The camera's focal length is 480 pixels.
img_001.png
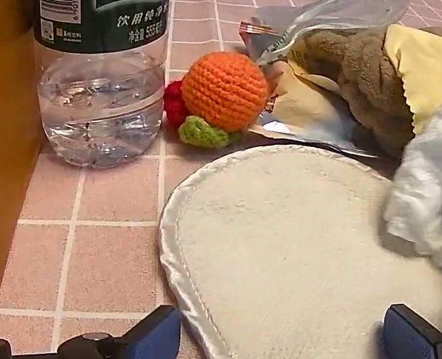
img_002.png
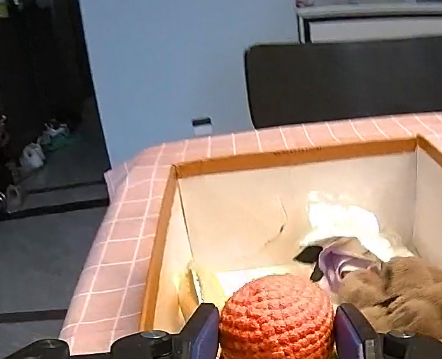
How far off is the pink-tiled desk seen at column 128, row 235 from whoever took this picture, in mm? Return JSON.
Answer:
{"value_mm": 517}
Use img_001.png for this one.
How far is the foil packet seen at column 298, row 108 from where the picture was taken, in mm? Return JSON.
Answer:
{"value_mm": 247}
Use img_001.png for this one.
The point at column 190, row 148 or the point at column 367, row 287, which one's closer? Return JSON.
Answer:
{"value": "point at column 367, row 287"}
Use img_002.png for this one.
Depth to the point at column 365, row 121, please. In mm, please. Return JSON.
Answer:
{"value_mm": 734}
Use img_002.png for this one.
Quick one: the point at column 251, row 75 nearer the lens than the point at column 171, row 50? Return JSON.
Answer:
{"value": true}
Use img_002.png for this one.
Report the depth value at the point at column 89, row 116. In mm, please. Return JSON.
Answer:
{"value_mm": 3690}
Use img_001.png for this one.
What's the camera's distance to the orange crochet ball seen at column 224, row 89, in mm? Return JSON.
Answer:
{"value_mm": 220}
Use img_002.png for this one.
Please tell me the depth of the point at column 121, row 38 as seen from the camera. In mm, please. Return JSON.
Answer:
{"value_mm": 1951}
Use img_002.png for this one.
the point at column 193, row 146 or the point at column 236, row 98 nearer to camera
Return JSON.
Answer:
{"value": "point at column 193, row 146"}
